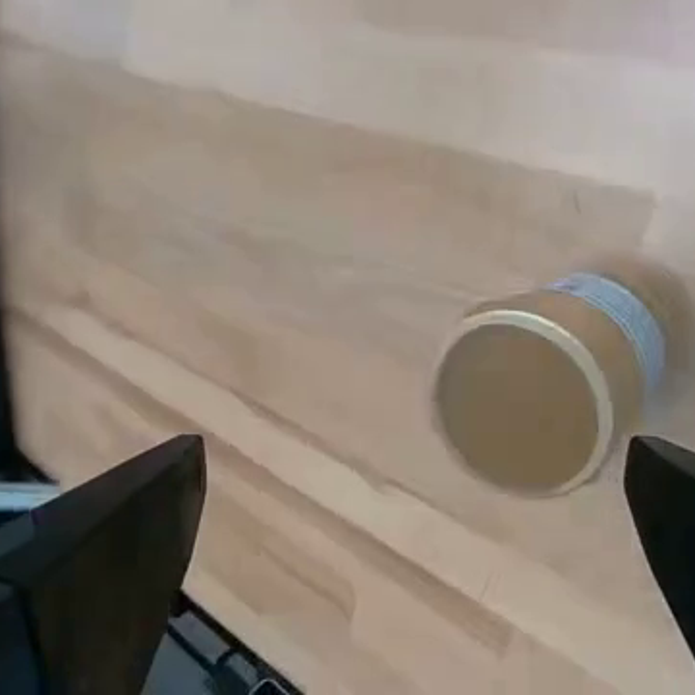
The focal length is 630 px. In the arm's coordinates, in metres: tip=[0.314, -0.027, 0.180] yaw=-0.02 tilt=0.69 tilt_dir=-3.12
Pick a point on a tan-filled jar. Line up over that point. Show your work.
Tan-filled jar: pixel (560, 354)
Spot straight below the gripper: (585, 336)
Offset right in the image ~ -0.004 m
Offset up in the image ~ -0.005 m
Image right, in the arm's axes = (cos(yaw), sin(yaw)) = (cos(-0.02), sin(-0.02)) = (1.000, -0.020)
Image up, in the arm's axes = (-sin(yaw), cos(yaw)) = (0.020, 1.000)
Move = offset right * image right + offset up * image up = -0.004 * (1.000, -0.020) + (-0.005) * (0.020, 1.000) = (-0.004, -0.005) m
New position = tip + move = (0.314, -0.027) + (-0.004, -0.005) = (0.310, -0.032) m
Length of the move = sqrt((-0.004)**2 + (-0.005)**2) = 0.006 m
Already lined up (within 0.02 m)? 0.006 < 0.02, so yes
